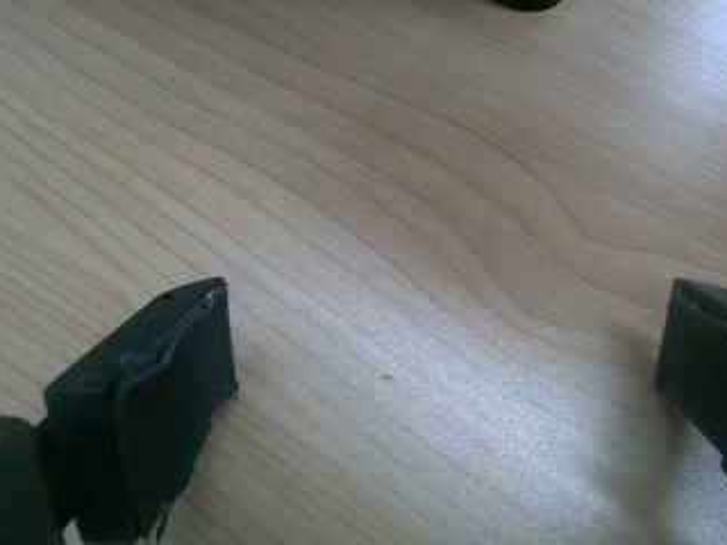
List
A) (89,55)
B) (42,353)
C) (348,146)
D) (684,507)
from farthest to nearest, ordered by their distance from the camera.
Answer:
(89,55) > (348,146) > (42,353) > (684,507)

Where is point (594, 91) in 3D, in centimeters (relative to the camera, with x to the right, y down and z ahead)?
(6.5, -5.1, 13.3)

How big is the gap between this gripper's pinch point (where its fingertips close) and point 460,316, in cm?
0.7

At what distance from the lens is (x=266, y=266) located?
0.115 metres

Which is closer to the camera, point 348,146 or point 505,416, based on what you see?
point 505,416

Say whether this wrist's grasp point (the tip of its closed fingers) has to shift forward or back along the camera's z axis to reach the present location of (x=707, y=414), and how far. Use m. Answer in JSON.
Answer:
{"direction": "back", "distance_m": 0.040}

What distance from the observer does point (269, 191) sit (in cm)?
12.5

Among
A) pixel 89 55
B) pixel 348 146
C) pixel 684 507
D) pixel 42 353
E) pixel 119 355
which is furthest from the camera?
pixel 89 55

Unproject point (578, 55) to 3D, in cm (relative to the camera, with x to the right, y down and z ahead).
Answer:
(6.3, -6.4, 14.0)

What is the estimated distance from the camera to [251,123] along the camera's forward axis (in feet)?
0.444

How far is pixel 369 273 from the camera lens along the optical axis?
11.3 cm

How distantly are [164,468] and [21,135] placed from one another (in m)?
0.114

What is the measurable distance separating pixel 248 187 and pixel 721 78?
13.5cm

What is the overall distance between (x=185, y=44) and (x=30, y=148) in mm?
52

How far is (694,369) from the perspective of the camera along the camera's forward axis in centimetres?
7.4

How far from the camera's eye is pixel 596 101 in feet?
0.431

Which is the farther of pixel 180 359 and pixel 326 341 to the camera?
pixel 326 341

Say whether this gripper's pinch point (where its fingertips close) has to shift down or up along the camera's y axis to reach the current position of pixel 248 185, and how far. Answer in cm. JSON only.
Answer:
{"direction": "up", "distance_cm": 2.8}

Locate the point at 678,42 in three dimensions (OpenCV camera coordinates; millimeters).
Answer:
(94, -69, 140)

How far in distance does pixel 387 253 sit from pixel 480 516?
58 millimetres

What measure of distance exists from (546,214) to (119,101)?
0.393 ft

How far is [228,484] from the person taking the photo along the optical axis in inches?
3.69

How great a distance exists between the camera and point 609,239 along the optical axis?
0.111 meters

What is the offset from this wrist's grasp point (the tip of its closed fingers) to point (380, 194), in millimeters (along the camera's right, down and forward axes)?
(-13, -26, 11)

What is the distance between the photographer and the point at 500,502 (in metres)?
0.088

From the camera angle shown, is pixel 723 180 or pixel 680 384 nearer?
pixel 680 384
